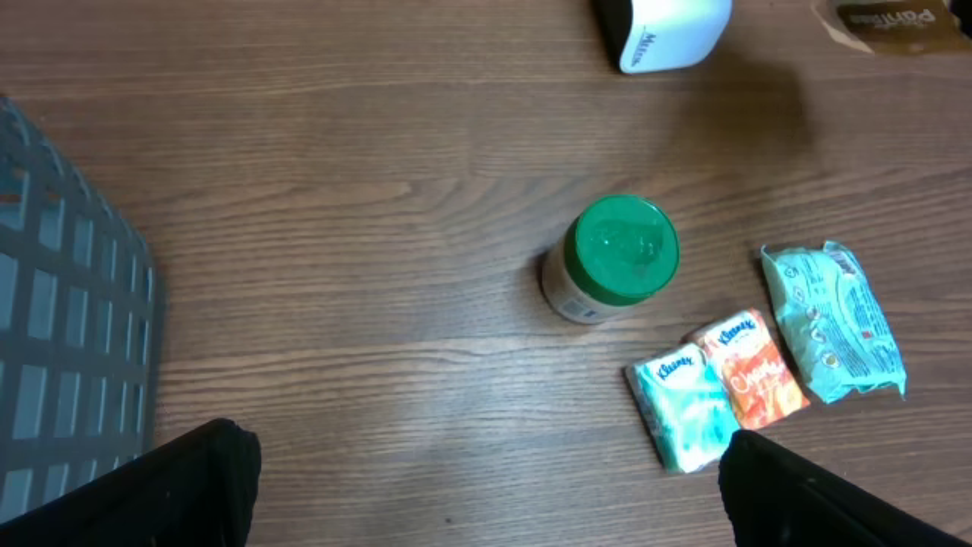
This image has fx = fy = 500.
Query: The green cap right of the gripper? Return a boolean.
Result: true
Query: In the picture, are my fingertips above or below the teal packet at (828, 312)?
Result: Below.
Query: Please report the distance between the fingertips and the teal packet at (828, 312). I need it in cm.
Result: About 36.8 cm.
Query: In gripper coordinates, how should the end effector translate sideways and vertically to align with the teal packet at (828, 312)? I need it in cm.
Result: Right by 25.3 cm, down by 11.2 cm.
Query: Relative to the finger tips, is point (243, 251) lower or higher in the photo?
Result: Higher.
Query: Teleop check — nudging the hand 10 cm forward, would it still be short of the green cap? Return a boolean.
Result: true
